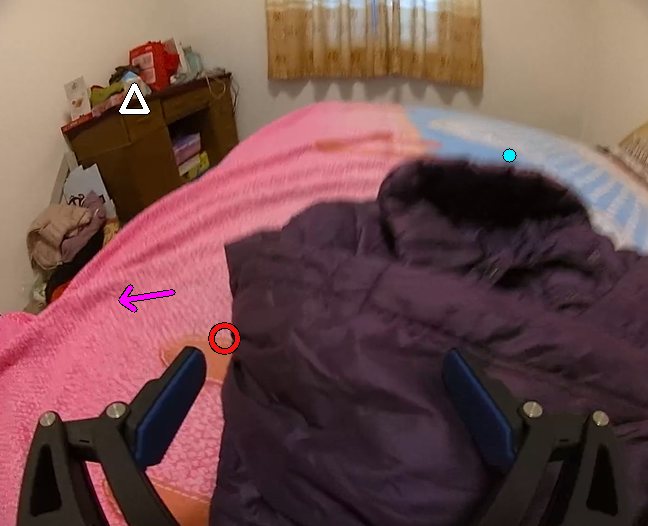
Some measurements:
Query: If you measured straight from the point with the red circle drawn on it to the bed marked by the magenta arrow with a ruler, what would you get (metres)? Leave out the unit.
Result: 0.120
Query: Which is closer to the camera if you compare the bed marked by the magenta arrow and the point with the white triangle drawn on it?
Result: bed marked by the magenta arrow
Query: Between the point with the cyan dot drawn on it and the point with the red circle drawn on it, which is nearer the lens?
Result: point with the red circle drawn on it
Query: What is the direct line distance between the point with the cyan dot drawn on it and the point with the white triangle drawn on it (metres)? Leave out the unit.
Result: 1.492
